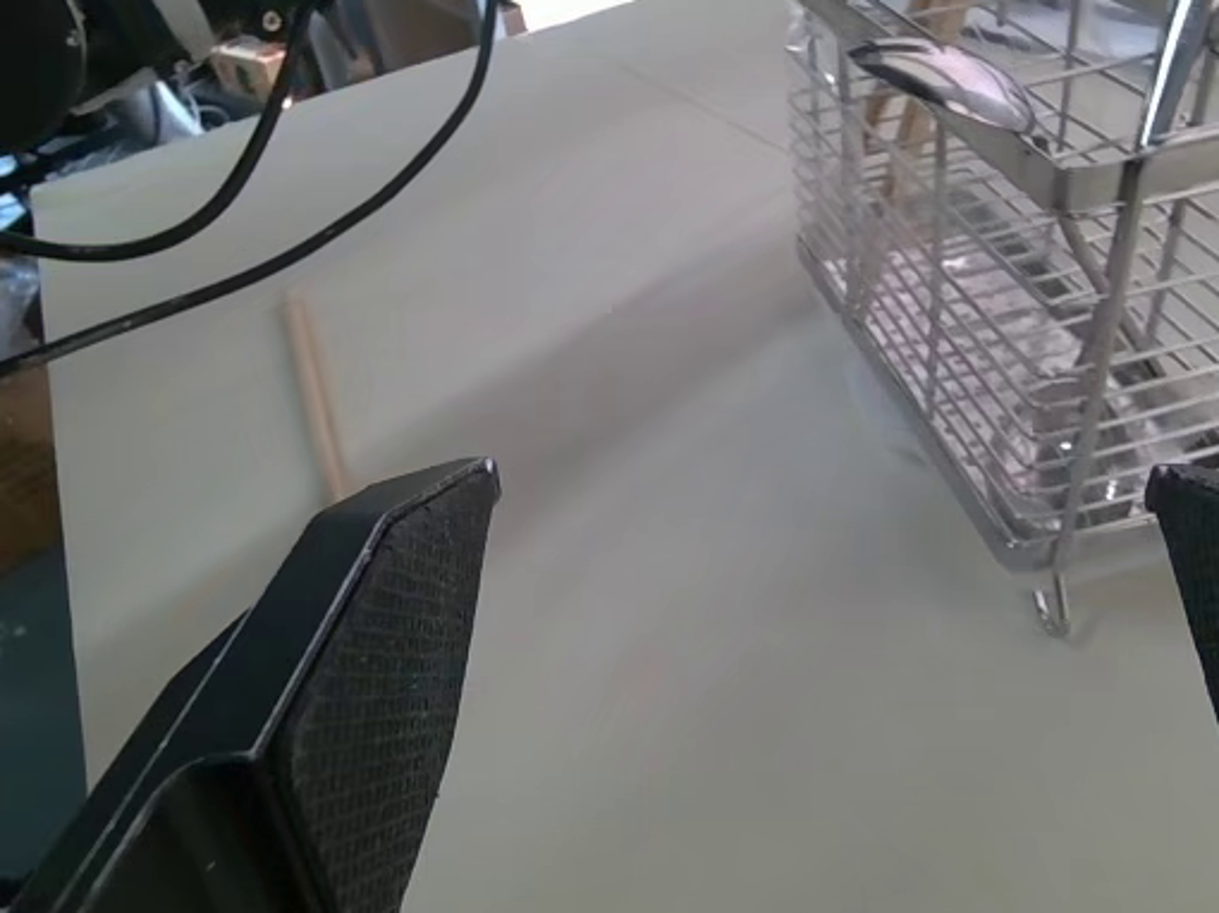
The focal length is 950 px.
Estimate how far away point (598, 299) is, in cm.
44.2
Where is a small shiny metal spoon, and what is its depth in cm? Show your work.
Location: (940, 75)
Endpoints: (856, 47), (1024, 102)
Apparent size = sqrt((1024 - 856)**2 + (102 - 47)**2) = 177 px
Physical size ~ 4.0 cm
Distance from the camera = focal length * physical size / apparent size = 950 * 4.0 / 177 = 21.5 cm
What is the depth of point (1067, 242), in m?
0.22
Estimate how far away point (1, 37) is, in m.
0.23
